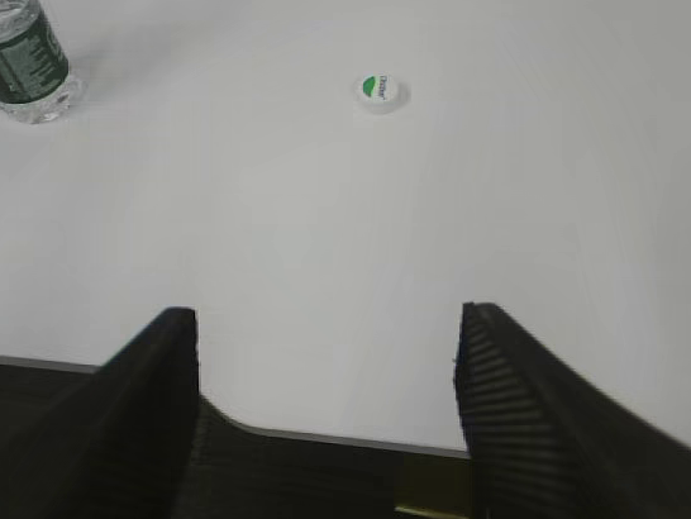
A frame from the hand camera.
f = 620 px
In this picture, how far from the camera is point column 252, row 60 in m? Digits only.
0.479

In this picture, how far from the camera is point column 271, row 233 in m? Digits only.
0.401

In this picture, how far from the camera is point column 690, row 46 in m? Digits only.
0.476

